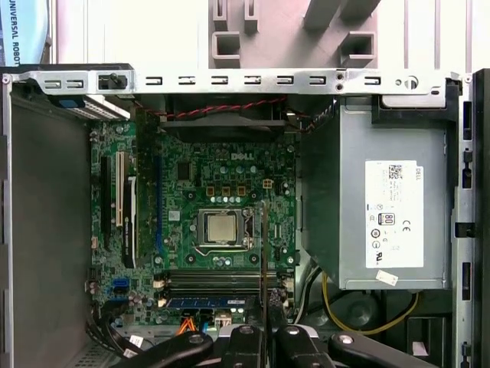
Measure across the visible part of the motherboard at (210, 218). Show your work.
Actual size ≈ 24.2 cm
Edges: (92, 217), (296, 220)
Size in pixels = √((296 − 92)² + (220 − 217)²) = 204 px
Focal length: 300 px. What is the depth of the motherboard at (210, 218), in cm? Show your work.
Depth = focal length × actual size ÷ size in pixels = 300 × 24.2 ÷ 204 = 35.6 cm
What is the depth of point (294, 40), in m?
0.36
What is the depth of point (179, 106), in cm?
21.7
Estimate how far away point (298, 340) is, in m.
0.10
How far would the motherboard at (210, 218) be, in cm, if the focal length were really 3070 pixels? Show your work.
Depth = focal length × actual size ÷ size in pixels = 3070 × 24.2 ÷ 204 = 364.2 cm
